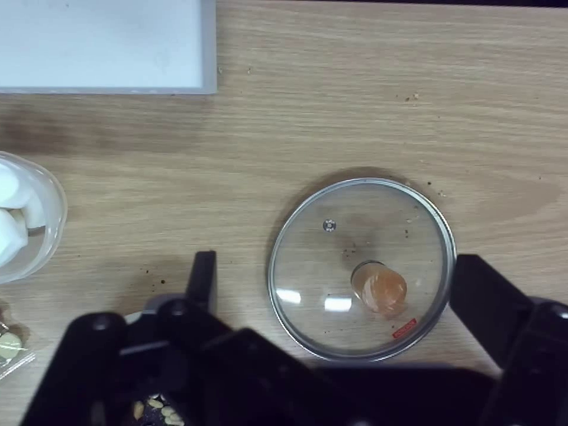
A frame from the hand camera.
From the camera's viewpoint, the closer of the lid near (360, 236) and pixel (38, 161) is pixel (38, 161).
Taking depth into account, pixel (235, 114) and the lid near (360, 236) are 0.152 m apart.
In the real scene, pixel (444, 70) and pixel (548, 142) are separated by 0.118 m, point to point.
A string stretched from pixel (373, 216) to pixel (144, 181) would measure 0.200 m.
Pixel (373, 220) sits 0.389 m from the camera.
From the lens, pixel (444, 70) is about 0.372 m away.
